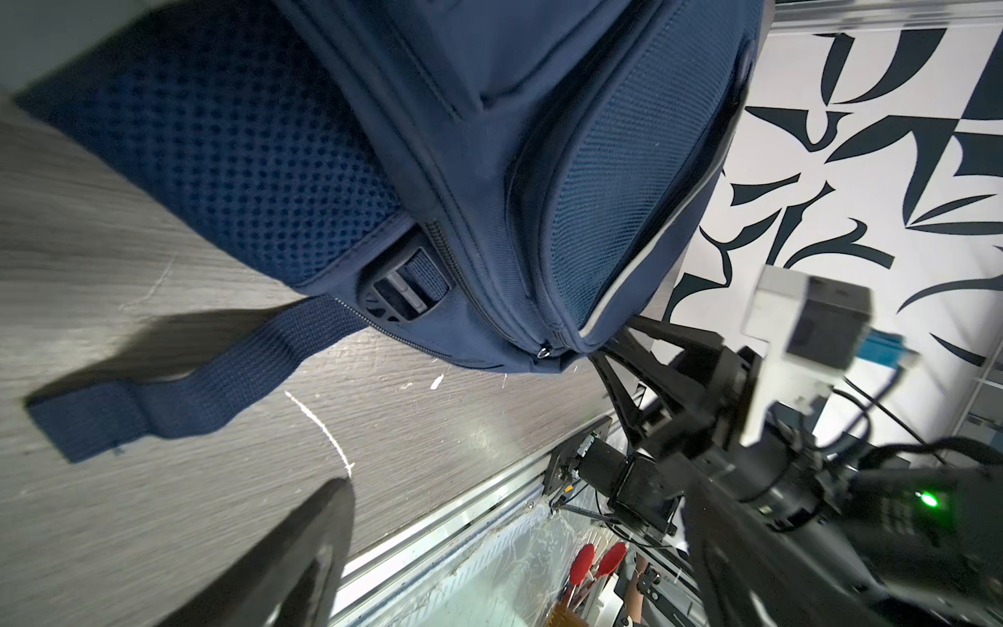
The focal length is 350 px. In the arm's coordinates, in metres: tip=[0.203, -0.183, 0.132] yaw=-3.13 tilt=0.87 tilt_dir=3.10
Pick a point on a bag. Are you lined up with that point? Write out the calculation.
Bag: at (457, 164)
Where the gripper would land if it went straight down: (308, 332)
Error right in the picture ≈ 0.023 m
Error up in the picture ≈ 0.074 m
Picture right, in the arm's axes = (cos(yaw), sin(yaw)) = (cos(-3.13), sin(-3.13)) = (-1.000, -0.012)
Picture up, in the arm's axes = (-sin(yaw), cos(yaw)) = (0.012, -1.000)
Move = error right * picture right + error up * picture up = 0.023 * (-1.000, -0.012) + 0.074 * (0.012, -1.000) = (-0.022, -0.074) m
Target = tip + move = (0.203, -0.183) + (-0.022, -0.074) = (0.181, -0.257) m
Distance to move = sqrt((-0.022)^2 + (-0.074)^2) = 0.077 m
Lined up (within 0.02 m)? 0.077 >= 0.02, so no
